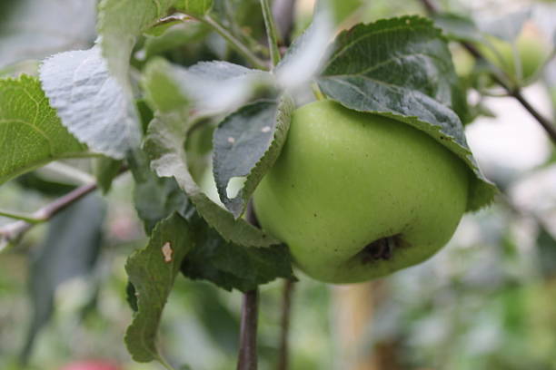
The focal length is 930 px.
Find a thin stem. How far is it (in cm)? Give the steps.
Pixel: (235, 43)
Edges: (204, 15), (265, 69)
Size in the image = sqrt((265 - 204)**2 + (69 - 15)**2) = 81 px
Actual size ~ 2.8 cm
Distance from the camera = focal length * actual size / size in the image = 930 * 2.8 / 81 = 32.1 cm
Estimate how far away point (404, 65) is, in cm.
31.7
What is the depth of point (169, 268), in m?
0.315
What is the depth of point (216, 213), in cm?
29.1
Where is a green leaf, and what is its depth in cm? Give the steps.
Pixel: (403, 83)
Edges: (345, 31), (494, 187)
Size in the image = sqrt((494 - 345)**2 + (187 - 31)**2) = 216 px
Actual size ~ 7.4 cm
Distance from the camera = focal length * actual size / size in the image = 930 * 7.4 / 216 = 31.9 cm
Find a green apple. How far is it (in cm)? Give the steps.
Pixel: (360, 193)
Edges: (258, 188), (465, 200)
Size in the image = sqrt((465 - 258)**2 + (200 - 188)**2) = 207 px
Actual size ~ 6.8 cm
Distance from the camera = focal length * actual size / size in the image = 930 * 6.8 / 207 = 30.6 cm
